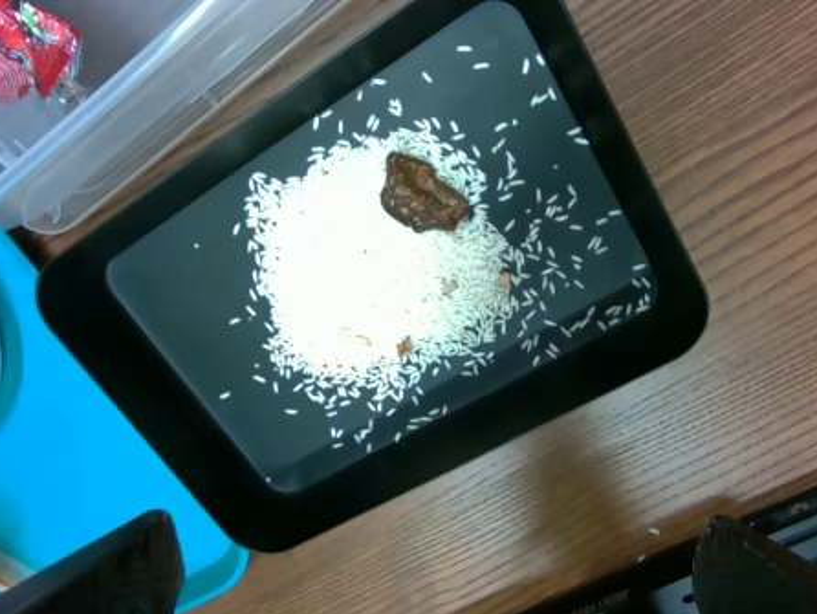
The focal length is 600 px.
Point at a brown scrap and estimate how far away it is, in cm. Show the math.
Location: (422, 200)
Edges: (387, 167), (453, 230)
Size in the image = √((453 − 387)² + (230 − 167)²) = 91 px
Physical size ≈ 4.3 cm
Depth = focal length × physical size / size in the image = 600 × 4.3 / 91 = 28.4 cm
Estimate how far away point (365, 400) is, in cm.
32.9
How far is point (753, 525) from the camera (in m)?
0.338
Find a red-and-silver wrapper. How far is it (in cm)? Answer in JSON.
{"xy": [19, 43], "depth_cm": 22.8}
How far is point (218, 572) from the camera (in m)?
0.371
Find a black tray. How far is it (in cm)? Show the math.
Location: (140, 294)
Edges: (274, 101), (455, 466)
Size in the image = √((455 − 274)² + (466 − 101)²) = 407 px
Physical size ≈ 19.9 cm
Depth = focal length × physical size / size in the image = 600 × 19.9 / 407 = 29.3 cm
